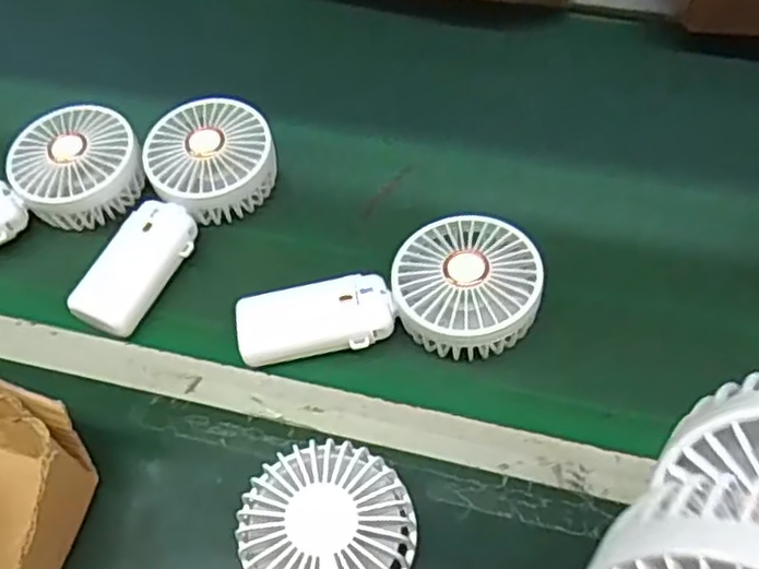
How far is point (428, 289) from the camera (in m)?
0.44
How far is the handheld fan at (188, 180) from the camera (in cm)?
49.5
